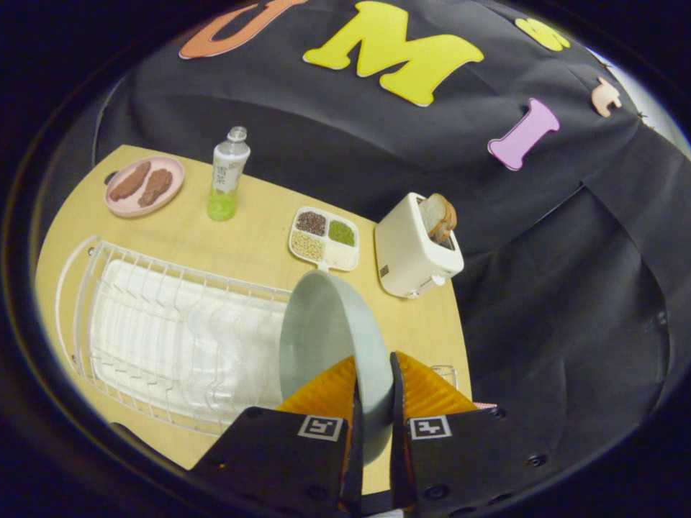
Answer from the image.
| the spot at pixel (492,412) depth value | 53 millimetres |
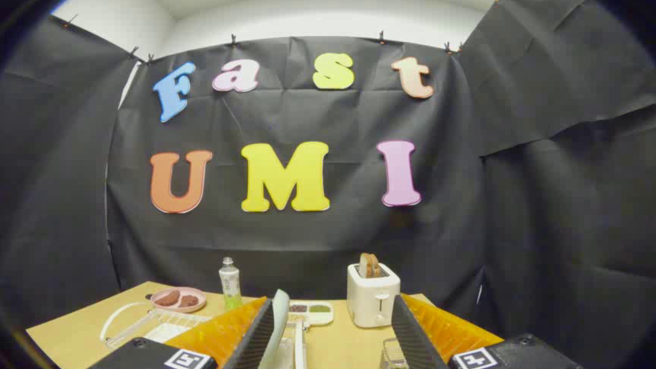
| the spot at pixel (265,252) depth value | 898 millimetres |
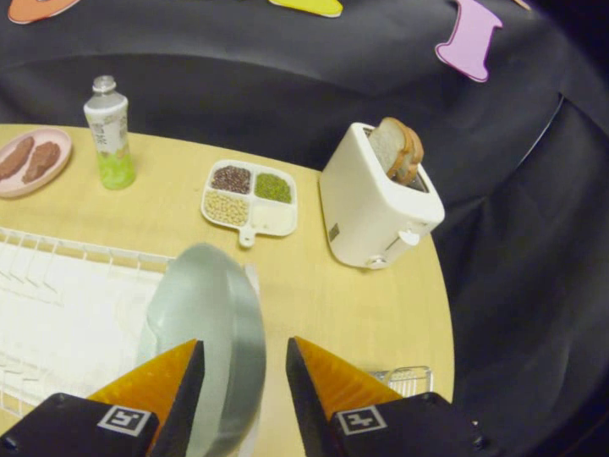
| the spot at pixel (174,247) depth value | 370 millimetres |
